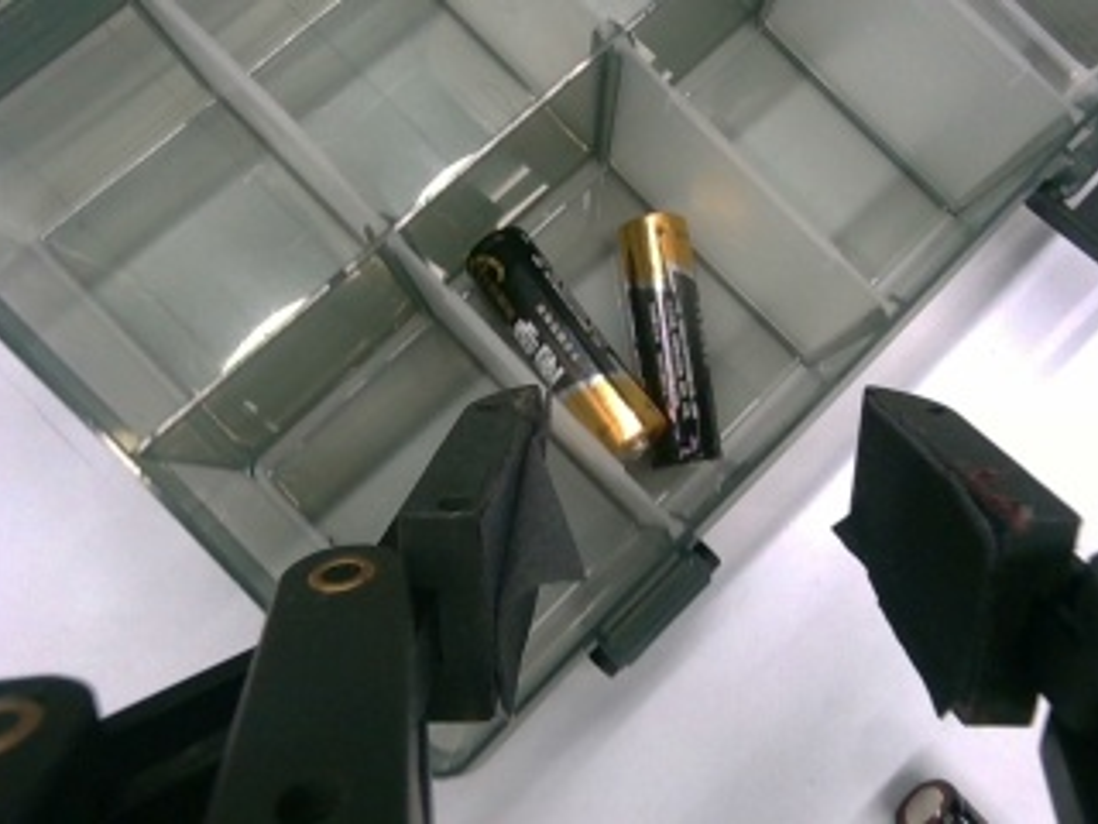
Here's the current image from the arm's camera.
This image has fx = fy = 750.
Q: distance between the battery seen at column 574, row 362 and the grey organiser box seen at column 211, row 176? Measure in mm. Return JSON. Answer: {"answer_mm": 86}
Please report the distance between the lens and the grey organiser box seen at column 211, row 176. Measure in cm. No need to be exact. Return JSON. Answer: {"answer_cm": 15}
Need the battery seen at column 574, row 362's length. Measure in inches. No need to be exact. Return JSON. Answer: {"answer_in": 2}
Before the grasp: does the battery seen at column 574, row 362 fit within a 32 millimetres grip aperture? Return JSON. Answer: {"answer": true}
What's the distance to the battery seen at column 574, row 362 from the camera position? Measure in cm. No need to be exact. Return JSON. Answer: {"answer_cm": 13}
